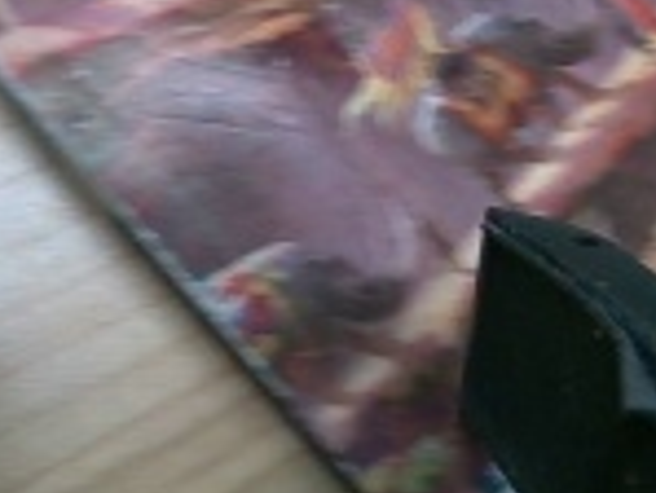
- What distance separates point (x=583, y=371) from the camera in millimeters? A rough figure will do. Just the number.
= 84
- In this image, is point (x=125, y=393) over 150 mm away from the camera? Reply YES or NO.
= NO
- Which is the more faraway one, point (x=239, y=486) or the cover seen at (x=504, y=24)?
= cover seen at (x=504, y=24)
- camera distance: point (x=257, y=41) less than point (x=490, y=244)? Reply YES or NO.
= NO
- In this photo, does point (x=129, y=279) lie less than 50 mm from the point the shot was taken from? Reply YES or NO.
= NO
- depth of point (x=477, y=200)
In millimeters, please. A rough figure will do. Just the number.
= 127
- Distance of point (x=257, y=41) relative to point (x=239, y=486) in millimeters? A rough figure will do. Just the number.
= 57
